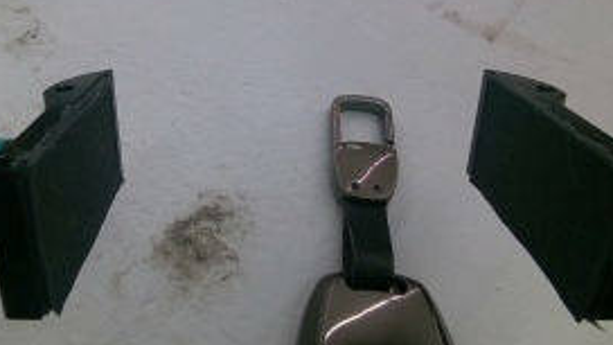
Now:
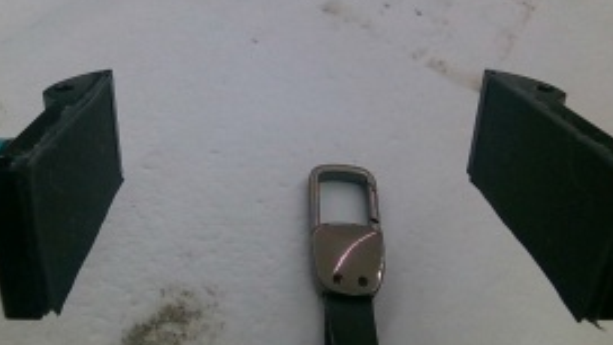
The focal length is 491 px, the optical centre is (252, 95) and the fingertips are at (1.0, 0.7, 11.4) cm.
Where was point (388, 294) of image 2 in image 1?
[401, 204]
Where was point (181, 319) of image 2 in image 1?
[216, 217]
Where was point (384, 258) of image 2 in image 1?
[397, 172]
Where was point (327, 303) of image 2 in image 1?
[346, 206]
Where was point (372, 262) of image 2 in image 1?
[387, 175]
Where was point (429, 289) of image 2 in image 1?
[436, 202]
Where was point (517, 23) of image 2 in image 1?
out of view
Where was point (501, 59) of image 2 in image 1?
[512, 13]
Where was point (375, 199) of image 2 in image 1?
[390, 125]
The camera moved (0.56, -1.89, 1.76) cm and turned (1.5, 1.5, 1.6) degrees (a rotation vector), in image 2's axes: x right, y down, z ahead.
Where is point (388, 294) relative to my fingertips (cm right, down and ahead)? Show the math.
In image 1: (401, 204)
Lens distortion: small
Corrected for the turn = (401, 204) rotated by (-1.5, -1.5, -1.6) degrees = (391, 213)
Parallax in y = 213 - 294 = -81 px
Pixels from centre = 213 - 95 = 118 px
Depth = (focal length * move down - pixels from centre * move ahead) / parallax = (491 * (-1.89) - 118 * 1.76) / (-81) = (-927.99 - 207.68) / (-81) = -1135.67 / (-81) = 14.0 cm
Right of the camera = (x - centre x) * depth / focal length = (388 - 252) * 14.0 / 491 = 3.9 cm
Down from the camera = (y - centre y) * depth / focal length = (294 - 95) * 14.0 / 491 = 5.7 cm
From the fingertips = (right, down, depth) - fingertips = (3.9, 5.7, 14.0) - (1.0, 0.7, 11.4) = (2.9, 5.0, 2.6) cm
Would the fingertips close on that exact spot? no
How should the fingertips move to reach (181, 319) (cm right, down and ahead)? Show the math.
In image 1: (216, 217)
Lens distortion: small
Corrected for the turn = (216, 217) rotated by (-1.5, -1.5, -1.6) degrees = (206, 232)
Parallax in y = 232 - 319 = -87 px
Pixels from centre = 232 - 95 = 137 px
Depth = (focal length * move down - pixels from centre * move ahead) / parallax = (491 * (-1.89) - 137 * 1.76) / (-87) = (-927.99 - 241.12) / (-87) = -1169.11 / (-87) = 13.4 cm
Right of the camera = (x - centre x) * depth / focal length = (181 - 252) * 13.4 / 491 = -1.9 cm
Down from the camera = (y - centre y) * depth / focal length = (319 - 95) * 13.4 / 491 = 6.1 cm
From the fingertips = (right, down, depth) - fingertips = (-1.9, 6.1, 13.4) - (1.0, 0.7, 11.4) = (-2.9, 5.4, 2.0) cm
Would the fingertips close on that exact spot? no
